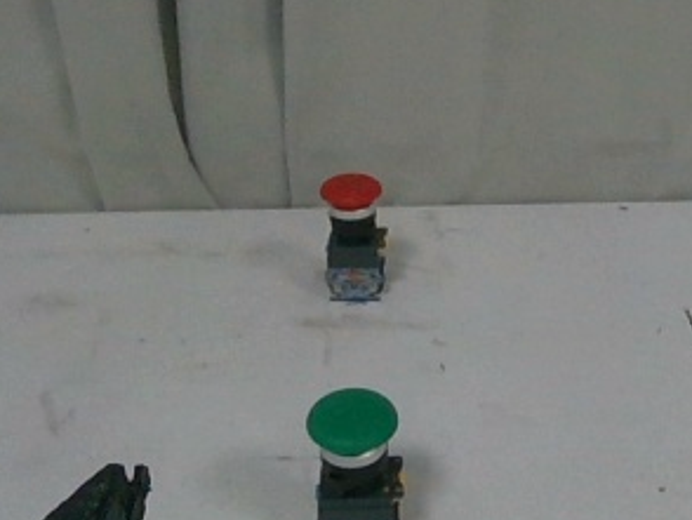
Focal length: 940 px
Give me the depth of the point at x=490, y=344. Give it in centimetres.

56.0 centimeters.

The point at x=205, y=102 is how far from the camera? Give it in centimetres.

66.3 centimeters.

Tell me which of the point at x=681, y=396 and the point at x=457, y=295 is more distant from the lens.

The point at x=457, y=295.

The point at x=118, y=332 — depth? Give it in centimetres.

59.6 centimeters.

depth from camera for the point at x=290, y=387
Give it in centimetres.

53.8 centimeters.

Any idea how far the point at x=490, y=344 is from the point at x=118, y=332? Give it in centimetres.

23.1 centimeters.

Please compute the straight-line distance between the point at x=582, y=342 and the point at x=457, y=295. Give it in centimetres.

9.0 centimeters.

